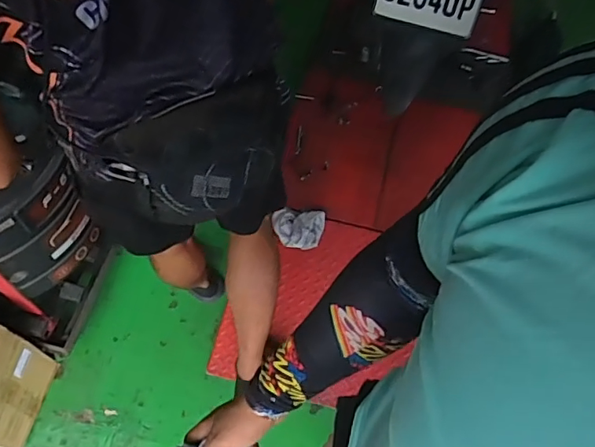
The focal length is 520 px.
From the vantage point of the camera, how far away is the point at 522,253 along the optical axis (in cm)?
23.0

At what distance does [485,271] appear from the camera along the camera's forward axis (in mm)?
241

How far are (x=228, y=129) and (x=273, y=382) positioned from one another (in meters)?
0.329

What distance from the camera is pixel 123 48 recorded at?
58.1 cm

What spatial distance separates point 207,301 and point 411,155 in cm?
82.3

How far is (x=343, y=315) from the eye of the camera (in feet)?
1.660

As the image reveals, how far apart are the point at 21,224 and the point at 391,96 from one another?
3.027ft

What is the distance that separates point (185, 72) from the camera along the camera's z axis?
637mm

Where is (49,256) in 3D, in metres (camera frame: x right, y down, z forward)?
(-0.565, 0.074, 1.175)

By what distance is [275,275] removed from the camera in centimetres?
116.1

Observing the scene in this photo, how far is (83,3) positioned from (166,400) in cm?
113.5

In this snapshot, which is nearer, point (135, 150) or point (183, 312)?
point (135, 150)

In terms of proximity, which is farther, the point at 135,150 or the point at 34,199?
the point at 34,199

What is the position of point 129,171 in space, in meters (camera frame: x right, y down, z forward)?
(-0.211, -0.065, 0.649)

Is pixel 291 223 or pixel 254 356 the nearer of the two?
pixel 254 356

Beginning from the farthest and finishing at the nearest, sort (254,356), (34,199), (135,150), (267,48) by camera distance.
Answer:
(254,356) > (34,199) > (267,48) > (135,150)

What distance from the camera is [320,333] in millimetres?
538

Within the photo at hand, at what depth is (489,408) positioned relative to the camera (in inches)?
8.87

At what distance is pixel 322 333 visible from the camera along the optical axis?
0.536 metres

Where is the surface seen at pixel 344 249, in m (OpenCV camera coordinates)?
(0.139, 0.075, 1.523)

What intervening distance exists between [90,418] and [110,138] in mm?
999

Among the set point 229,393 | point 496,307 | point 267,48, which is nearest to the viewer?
point 496,307

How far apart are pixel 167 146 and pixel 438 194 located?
40.5cm
